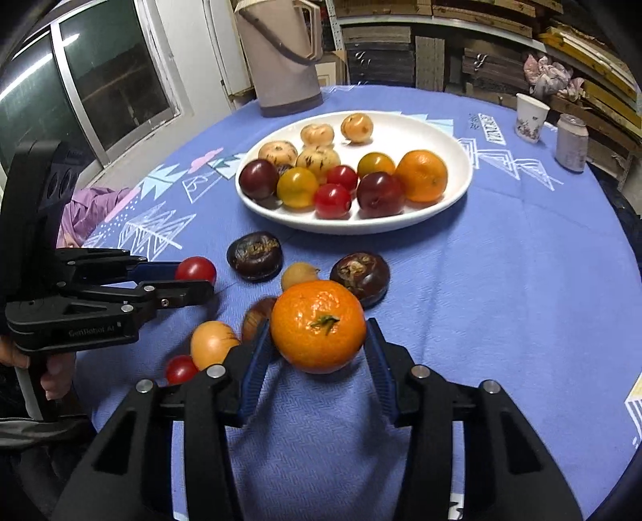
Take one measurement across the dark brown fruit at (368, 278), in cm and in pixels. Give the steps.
True size ≈ 3.7 cm
Edge pixels: (343, 257), (385, 293)
Size in pixels = sqrt((385 - 343)^2 + (293 - 257)^2) = 55 px
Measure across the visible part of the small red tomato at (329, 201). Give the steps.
True size ≈ 3.1 cm
Edge pixels: (314, 201), (351, 201)
Size in pixels = 351 - 314 = 37 px
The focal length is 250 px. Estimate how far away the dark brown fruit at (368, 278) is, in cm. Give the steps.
Distance = focal length * true size / size in pixels = 250 * 3.7 / 55 = 16.8 cm
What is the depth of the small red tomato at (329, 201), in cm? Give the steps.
Distance = focal length * true size / size in pixels = 250 * 3.1 / 37 = 20.9 cm
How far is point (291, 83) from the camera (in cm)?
42.9
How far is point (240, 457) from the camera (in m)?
0.11
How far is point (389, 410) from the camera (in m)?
0.07
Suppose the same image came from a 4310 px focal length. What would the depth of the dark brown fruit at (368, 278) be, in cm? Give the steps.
Distance = focal length * true size / size in pixels = 4310 * 3.7 / 55 = 289.9 cm
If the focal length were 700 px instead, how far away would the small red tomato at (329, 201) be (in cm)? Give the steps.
Distance = focal length * true size / size in pixels = 700 * 3.1 / 37 = 58.6 cm
